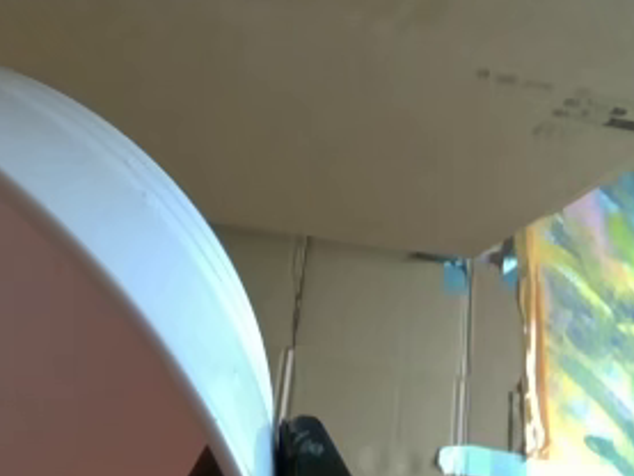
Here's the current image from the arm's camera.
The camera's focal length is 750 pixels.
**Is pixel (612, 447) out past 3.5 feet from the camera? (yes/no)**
Yes.

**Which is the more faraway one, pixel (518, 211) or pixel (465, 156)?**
pixel (518, 211)

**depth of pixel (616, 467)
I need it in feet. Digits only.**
4.4

